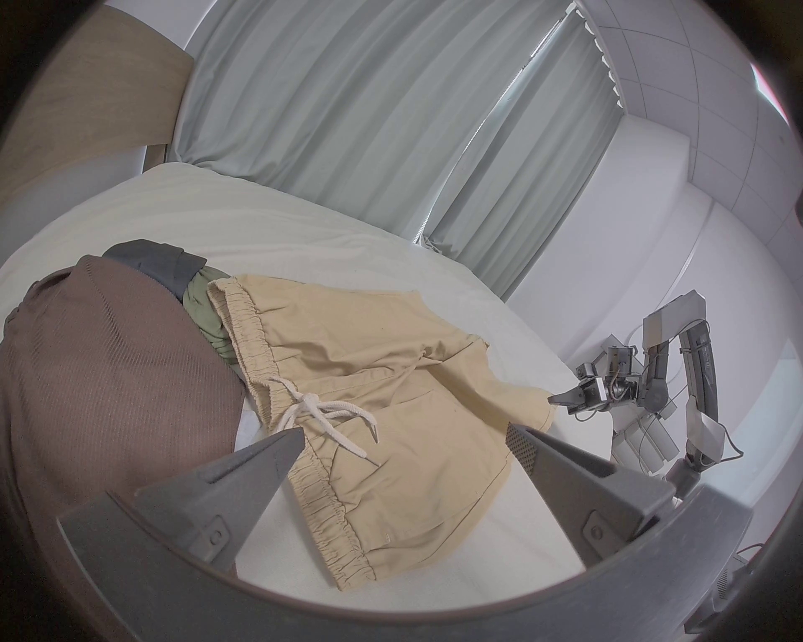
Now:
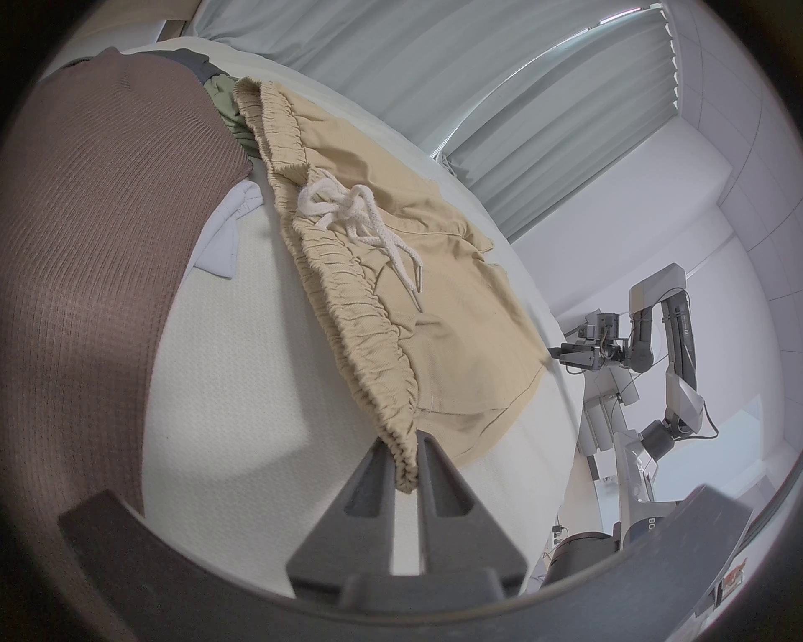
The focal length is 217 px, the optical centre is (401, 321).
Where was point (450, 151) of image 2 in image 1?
[430, 231]
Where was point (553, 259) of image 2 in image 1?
[553, 300]
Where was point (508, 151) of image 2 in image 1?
[483, 216]
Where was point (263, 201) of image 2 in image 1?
[261, 423]
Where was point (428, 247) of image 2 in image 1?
[404, 406]
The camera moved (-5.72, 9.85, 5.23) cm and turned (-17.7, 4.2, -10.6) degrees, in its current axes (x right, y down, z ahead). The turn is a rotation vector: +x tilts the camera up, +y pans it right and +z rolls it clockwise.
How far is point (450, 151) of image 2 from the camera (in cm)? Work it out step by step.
Match in image 1: (430, 231)
Lens distortion: too large to triangulate
Depth ≈ 112.7 cm
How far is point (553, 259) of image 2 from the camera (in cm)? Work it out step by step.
Match in image 1: (553, 300)
Lens distortion: too large to triangulate
Depth ≈ 184.6 cm
